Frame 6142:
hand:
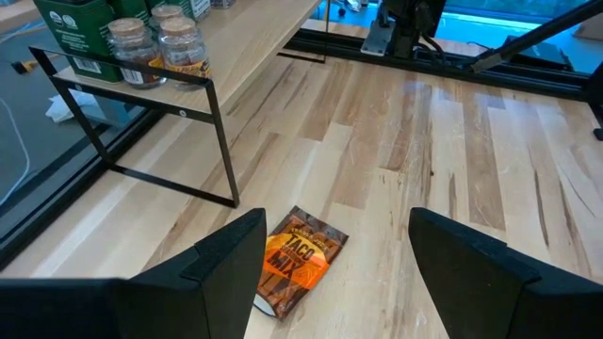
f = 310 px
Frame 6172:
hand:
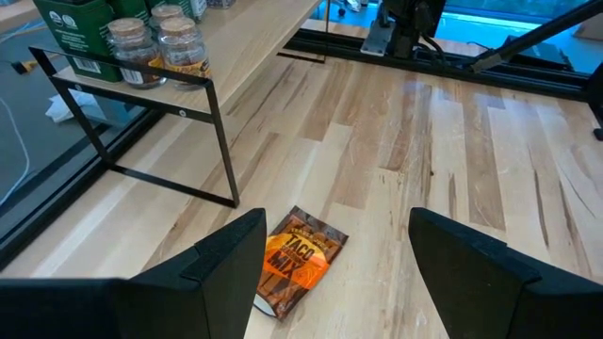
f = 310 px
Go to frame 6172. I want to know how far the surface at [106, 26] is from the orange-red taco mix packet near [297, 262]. ~29.9 centimeters
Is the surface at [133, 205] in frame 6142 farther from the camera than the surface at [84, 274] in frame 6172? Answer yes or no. yes
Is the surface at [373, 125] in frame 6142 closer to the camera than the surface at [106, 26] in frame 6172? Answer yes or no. no
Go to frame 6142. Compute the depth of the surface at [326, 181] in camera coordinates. ~43.1 centimeters
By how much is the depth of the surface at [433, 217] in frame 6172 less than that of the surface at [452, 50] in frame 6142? 60.9 centimeters
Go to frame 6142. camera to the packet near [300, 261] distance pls ~33.6 centimeters
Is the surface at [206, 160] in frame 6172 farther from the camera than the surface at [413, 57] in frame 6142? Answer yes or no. no
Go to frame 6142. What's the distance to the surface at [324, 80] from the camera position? ~61.9 centimeters
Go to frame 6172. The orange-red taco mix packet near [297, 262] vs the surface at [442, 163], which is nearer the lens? the orange-red taco mix packet near [297, 262]
